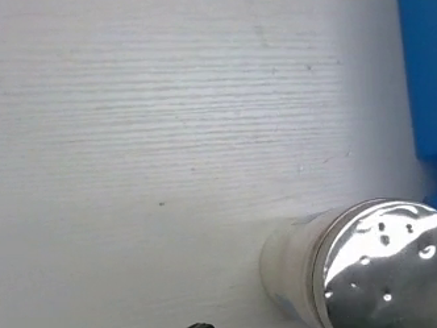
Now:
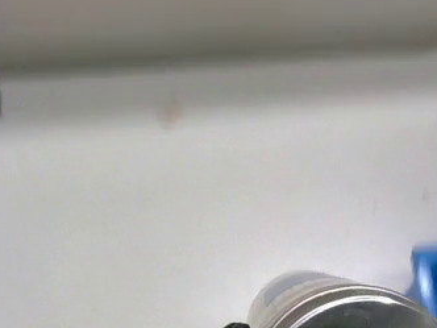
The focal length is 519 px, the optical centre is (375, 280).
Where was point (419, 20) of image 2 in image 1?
out of view
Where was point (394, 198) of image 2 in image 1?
out of view
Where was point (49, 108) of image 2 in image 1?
out of view
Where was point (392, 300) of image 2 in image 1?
moved
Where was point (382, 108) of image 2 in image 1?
out of view
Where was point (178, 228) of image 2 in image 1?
out of view
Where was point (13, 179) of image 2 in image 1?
out of view
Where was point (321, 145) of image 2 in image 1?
out of view
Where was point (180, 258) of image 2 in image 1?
out of view
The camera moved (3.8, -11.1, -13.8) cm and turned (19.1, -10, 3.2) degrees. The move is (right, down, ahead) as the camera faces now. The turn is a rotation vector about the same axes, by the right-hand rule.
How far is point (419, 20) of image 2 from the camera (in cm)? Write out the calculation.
Same point in image 1: out of view, so can't triangulate
Estimated depth ≈ 54.5 cm
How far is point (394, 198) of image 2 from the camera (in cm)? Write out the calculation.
Same point in image 1: out of view, so can't triangulate
Estimated depth ≈ 52.3 cm
